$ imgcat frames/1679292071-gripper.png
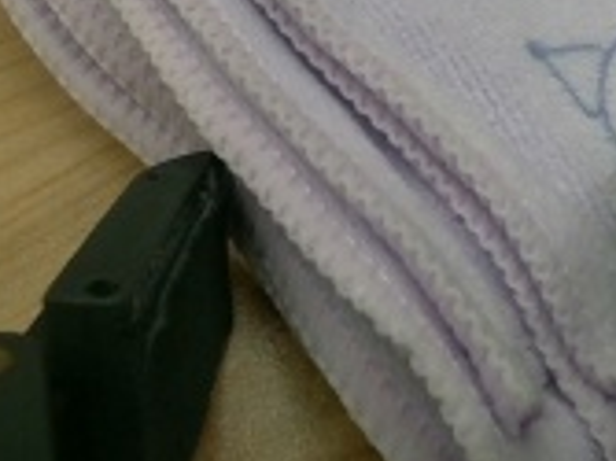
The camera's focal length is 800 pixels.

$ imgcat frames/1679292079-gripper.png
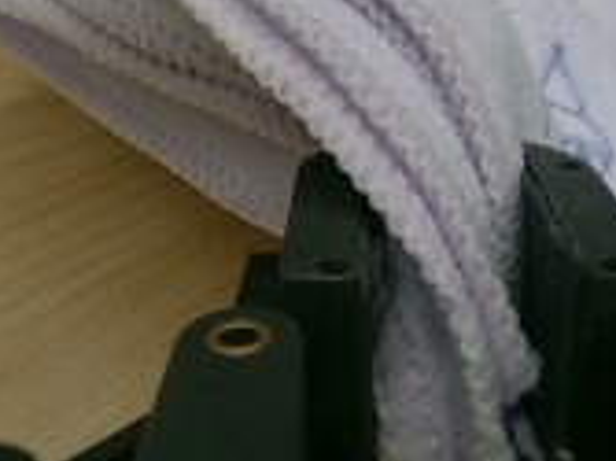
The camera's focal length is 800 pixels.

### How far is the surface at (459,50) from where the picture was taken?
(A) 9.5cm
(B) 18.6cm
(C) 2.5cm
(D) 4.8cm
A

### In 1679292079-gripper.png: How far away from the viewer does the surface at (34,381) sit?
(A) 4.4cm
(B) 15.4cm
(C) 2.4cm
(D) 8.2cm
B

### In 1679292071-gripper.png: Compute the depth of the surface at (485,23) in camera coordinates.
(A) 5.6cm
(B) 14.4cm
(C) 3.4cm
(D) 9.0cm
D

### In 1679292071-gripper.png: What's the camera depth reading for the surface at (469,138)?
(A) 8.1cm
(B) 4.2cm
A

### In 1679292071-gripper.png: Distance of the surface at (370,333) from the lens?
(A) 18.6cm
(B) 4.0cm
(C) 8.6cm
C

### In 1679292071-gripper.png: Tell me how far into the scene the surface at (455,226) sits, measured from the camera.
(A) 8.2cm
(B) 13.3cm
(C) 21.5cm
A

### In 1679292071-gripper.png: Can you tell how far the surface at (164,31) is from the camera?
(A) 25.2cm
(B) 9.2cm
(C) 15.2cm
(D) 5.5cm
B

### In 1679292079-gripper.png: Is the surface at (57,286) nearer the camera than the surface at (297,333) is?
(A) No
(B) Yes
A

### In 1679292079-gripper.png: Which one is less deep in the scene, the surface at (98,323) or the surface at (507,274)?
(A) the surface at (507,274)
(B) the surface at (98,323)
A

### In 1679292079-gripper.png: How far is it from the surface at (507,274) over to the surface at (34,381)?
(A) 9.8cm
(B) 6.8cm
A

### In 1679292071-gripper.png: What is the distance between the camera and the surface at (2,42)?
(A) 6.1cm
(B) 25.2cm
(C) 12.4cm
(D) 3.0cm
C

